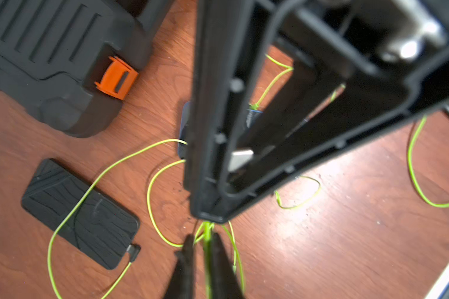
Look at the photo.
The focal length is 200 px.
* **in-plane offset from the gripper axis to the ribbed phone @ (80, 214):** 16.0 cm left / 12.4 cm down
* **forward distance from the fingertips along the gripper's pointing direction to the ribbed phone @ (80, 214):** 12.1 cm
